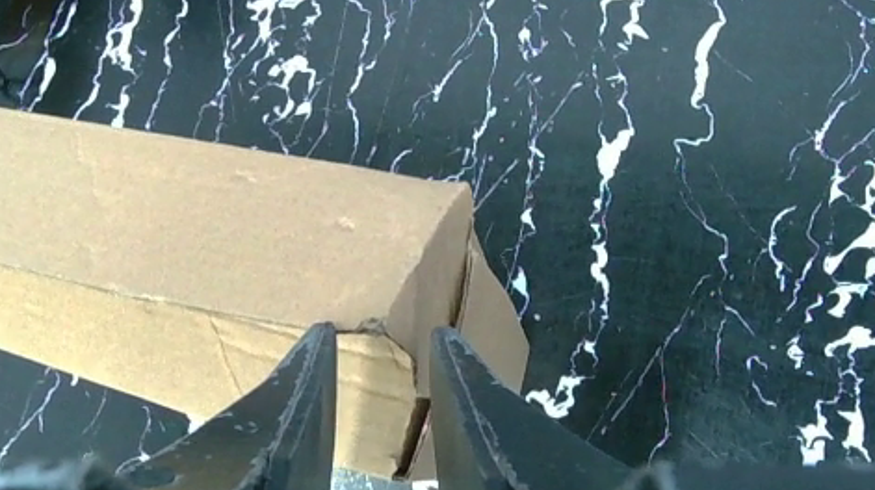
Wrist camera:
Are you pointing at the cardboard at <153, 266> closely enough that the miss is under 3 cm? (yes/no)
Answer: No
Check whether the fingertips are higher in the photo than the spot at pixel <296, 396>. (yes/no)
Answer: Yes
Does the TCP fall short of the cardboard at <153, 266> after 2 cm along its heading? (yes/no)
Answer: Yes
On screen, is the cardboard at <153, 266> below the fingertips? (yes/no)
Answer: No
